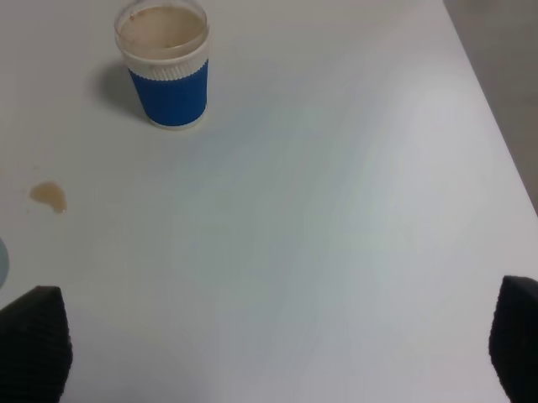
The end effector points straight at the blue-sleeved cup at (161, 34) after shifting 9 centimetres left and 4 centimetres up.
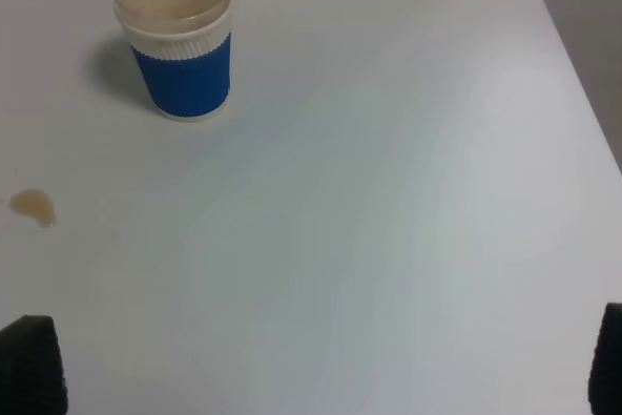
The end effector points straight at the blue-sleeved cup at (181, 44) after shifting 8 centimetres left and 2 centimetres up.
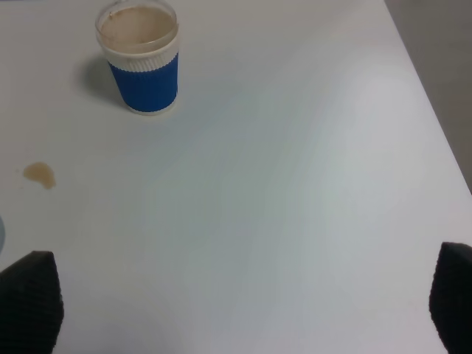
The end effector points straight at the blue-sleeved cup at (136, 29) after shifting 10 centimetres left and 4 centimetres up.
